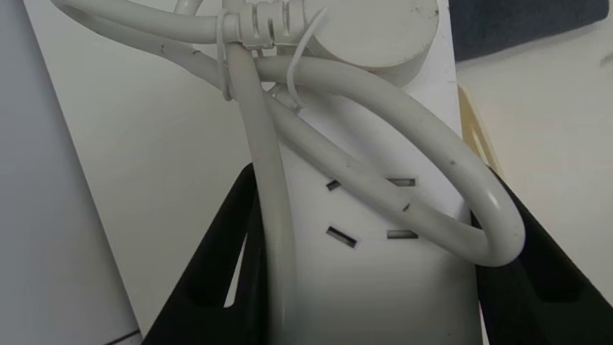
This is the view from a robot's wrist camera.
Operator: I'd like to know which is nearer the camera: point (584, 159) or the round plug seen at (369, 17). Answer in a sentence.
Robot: The nearer to the camera, of point (584, 159) and the round plug seen at (369, 17), is the round plug seen at (369, 17).
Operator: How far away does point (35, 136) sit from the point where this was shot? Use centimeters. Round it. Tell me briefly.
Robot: Point (35, 136) is at a depth of 42cm.
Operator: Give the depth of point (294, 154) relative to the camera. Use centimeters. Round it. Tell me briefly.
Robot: The range from the camera to point (294, 154) is 12cm.
